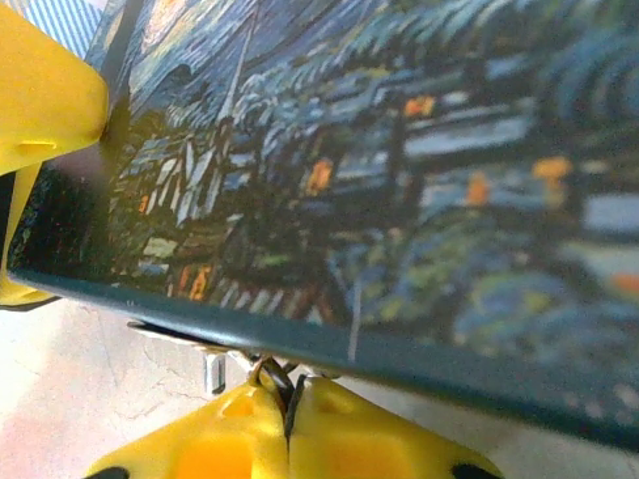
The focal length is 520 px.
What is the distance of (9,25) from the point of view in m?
0.081

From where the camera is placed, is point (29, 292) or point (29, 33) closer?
point (29, 33)

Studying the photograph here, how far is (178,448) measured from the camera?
7.0 centimetres

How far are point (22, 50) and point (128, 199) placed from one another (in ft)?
0.121

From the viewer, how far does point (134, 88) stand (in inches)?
3.53

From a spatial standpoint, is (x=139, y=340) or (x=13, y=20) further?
(x=139, y=340)

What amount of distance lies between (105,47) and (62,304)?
0.791ft

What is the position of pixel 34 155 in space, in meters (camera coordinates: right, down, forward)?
(-0.052, -0.015, 0.089)

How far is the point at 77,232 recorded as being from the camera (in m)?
0.084

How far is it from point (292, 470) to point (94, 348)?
21.9cm

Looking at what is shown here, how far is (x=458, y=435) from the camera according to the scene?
0.105 m

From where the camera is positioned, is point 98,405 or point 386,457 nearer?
point 386,457

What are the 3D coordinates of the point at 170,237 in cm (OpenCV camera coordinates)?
(-1.9, 0.0, 6.3)

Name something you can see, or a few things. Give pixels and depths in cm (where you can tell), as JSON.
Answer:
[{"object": "key", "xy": [282, 380], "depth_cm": 8.8}, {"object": "tin", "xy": [417, 94]}]

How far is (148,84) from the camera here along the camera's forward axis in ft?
0.277

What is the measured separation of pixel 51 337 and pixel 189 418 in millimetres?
277

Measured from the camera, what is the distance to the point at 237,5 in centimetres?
6.7

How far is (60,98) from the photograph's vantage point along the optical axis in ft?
0.286
